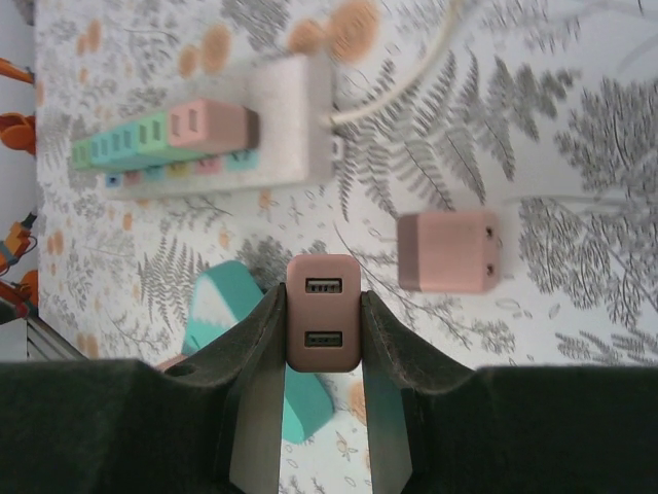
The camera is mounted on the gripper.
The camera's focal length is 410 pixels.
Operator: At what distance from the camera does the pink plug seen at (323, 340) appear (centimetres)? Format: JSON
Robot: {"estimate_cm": 13.5}
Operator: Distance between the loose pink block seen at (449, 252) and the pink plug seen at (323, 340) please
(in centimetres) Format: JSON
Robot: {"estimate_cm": 8.9}
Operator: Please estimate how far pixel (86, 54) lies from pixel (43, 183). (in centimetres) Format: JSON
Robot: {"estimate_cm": 24.9}
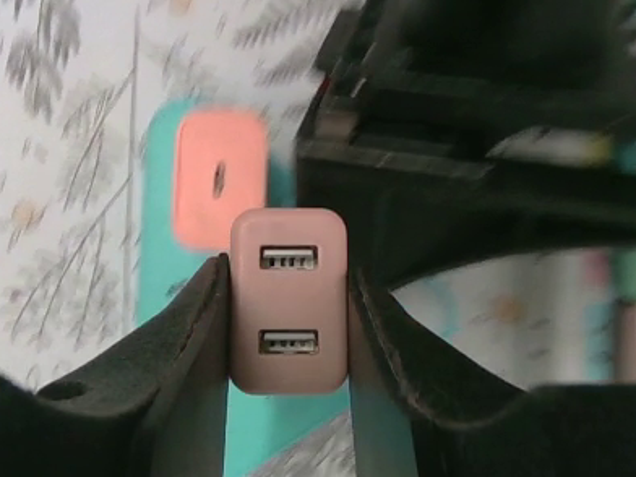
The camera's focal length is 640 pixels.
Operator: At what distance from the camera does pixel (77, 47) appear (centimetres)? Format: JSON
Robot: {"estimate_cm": 24.6}
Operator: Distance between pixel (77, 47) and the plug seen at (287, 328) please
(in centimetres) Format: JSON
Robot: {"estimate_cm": 17.1}
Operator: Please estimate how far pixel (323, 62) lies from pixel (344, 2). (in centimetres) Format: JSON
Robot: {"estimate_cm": 11.5}
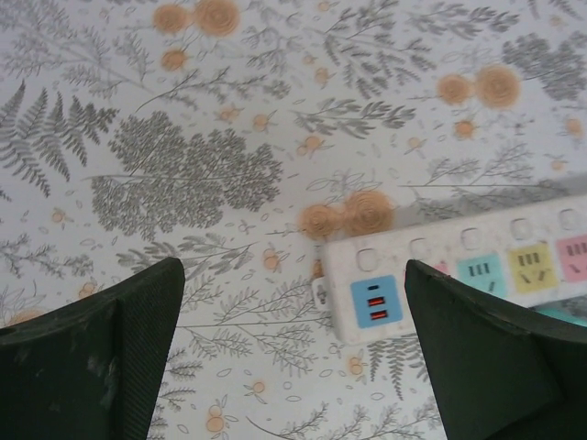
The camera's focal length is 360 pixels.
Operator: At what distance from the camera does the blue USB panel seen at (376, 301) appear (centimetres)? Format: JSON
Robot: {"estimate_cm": 26.6}
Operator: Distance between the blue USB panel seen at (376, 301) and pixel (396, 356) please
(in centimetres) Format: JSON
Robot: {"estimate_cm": 6.1}
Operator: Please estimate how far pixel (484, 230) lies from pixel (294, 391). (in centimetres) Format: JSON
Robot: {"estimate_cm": 19.5}
